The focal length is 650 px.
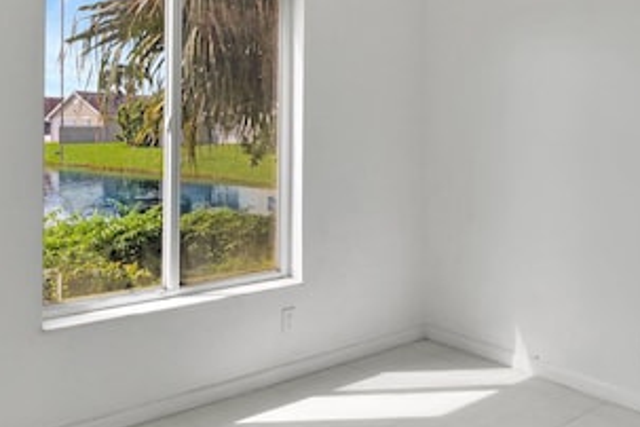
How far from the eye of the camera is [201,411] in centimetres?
307

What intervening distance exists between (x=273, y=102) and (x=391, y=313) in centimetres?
141

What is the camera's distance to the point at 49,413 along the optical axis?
8.90 ft

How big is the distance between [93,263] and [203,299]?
511mm

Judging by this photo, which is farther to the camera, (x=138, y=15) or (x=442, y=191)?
(x=442, y=191)

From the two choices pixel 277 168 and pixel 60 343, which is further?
pixel 277 168

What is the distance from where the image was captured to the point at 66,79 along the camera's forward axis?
107 inches

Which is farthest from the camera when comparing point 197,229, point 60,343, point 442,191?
point 442,191

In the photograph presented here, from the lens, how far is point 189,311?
3.03 meters

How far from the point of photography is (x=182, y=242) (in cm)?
316

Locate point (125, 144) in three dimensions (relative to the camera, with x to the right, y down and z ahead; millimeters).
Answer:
(-860, -319, 2938)

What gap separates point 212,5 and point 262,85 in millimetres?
487

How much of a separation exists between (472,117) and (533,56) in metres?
0.50

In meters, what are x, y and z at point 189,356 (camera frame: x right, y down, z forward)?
(-0.58, 0.62, 3.05)

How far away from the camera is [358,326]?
3.68m

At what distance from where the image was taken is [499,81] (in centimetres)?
339

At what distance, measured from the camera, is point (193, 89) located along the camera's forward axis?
10.1 feet

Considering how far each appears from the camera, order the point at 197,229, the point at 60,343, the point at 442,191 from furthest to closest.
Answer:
the point at 442,191
the point at 197,229
the point at 60,343

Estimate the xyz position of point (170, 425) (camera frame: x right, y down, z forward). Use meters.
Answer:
(-0.63, 0.89, 2.93)

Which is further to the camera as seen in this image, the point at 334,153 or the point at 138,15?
the point at 334,153

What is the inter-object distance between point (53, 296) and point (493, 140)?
226 cm

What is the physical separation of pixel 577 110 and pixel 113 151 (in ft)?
7.14

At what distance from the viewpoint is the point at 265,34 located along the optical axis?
3.31 m
